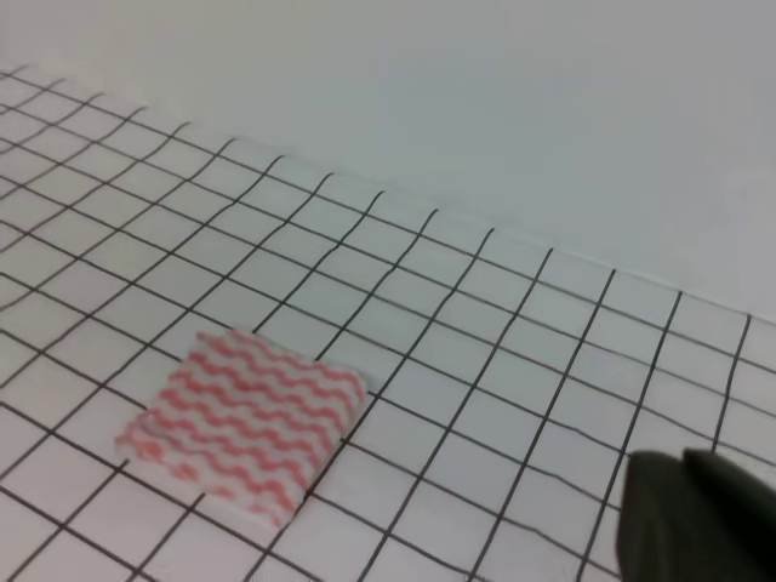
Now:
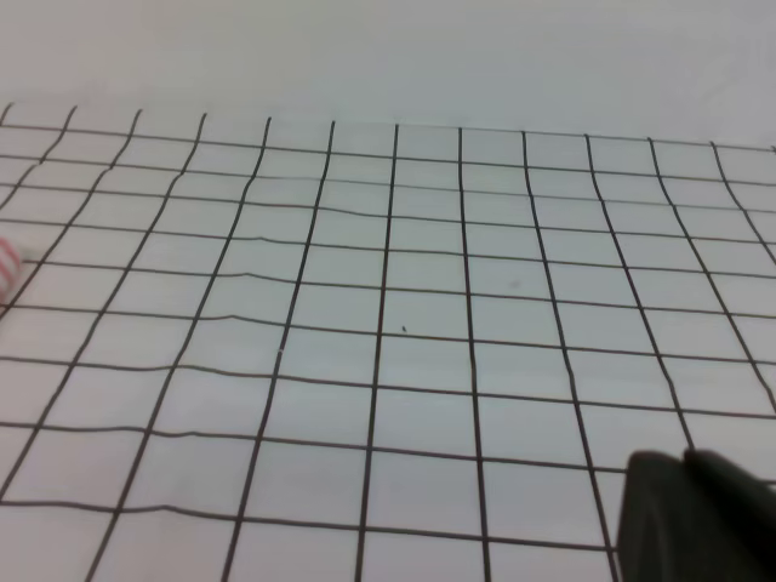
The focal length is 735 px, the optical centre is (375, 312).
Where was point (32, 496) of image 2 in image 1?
out of view
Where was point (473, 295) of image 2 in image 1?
out of view
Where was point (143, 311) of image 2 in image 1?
[455, 487]
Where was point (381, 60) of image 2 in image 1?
[760, 247]
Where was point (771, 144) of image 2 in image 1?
out of view
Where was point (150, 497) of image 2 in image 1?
out of view
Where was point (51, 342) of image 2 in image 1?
[373, 499]
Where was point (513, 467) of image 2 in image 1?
out of view
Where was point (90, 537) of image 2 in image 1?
out of view
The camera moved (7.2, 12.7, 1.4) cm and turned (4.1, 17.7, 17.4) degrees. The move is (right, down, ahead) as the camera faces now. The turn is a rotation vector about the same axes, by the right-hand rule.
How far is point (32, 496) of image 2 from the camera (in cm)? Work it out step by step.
Match in image 1: out of view, so can't triangulate
Depth ≈ 29.2 cm
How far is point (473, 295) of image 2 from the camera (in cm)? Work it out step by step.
Match in image 1: out of view, so can't triangulate
Depth ≈ 42.1 cm
